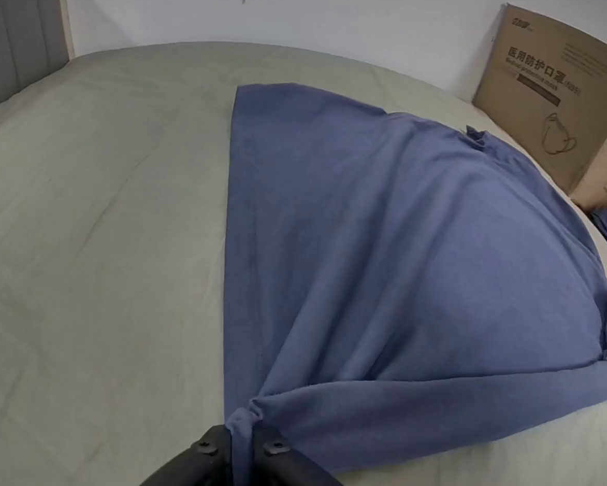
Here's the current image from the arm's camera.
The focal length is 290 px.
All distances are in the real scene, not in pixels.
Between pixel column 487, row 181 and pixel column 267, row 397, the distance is 15.4 inches.
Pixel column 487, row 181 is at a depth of 14.0 inches.
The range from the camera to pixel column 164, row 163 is 9.2 inches.
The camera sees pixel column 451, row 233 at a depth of 9.5 inches.
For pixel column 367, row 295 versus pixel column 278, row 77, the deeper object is pixel column 278, row 77.
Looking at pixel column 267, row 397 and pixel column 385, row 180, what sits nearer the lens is pixel column 267, row 397.
